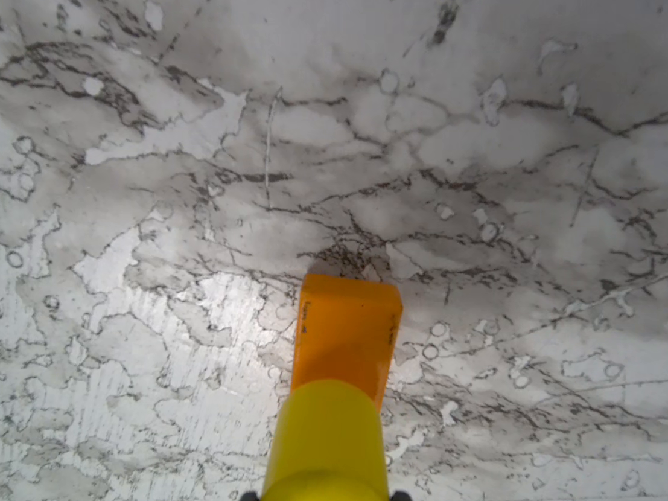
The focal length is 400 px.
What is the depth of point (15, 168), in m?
0.12
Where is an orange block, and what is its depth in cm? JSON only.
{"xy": [347, 310], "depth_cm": 11.2}
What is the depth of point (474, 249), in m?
0.12
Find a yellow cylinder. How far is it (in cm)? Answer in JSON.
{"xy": [327, 497], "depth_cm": 8.2}
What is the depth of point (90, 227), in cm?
12.1
